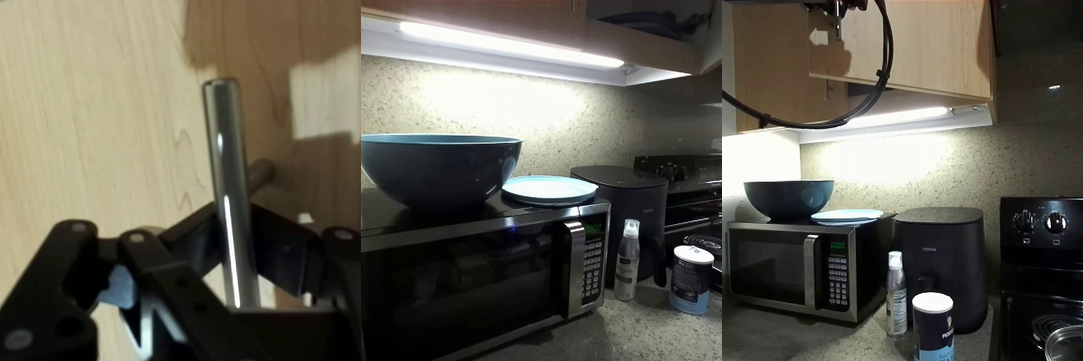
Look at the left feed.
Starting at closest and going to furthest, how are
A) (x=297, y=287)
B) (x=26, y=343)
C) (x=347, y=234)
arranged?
(x=26, y=343)
(x=297, y=287)
(x=347, y=234)

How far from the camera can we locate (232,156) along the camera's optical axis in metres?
0.137

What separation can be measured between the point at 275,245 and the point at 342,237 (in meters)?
0.020

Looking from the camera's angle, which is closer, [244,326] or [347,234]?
[244,326]

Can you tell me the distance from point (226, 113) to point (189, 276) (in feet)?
0.181

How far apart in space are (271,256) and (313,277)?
0.069 feet

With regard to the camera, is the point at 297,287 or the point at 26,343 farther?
the point at 297,287

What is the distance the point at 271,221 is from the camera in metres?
0.138

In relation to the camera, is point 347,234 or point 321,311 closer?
point 321,311

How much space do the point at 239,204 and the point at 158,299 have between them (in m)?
0.054

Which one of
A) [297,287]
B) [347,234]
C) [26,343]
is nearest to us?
[26,343]

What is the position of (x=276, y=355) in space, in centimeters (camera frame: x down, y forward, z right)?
(3.0, 7.5, 1.6)

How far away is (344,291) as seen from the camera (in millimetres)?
96

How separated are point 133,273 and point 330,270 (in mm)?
48

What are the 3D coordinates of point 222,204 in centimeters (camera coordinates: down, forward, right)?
(0.8, 14.1, 1.3)

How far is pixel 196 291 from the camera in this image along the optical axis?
95 mm

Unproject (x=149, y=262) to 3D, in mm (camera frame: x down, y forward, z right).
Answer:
(22, 111, -8)

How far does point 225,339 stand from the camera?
0.255 feet

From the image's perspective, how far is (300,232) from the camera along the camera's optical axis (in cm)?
13.2

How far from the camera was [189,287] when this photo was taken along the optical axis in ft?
0.317

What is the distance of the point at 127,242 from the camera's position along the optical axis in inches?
4.71

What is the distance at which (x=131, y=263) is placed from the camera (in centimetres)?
11.2

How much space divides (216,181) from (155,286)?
0.051 metres
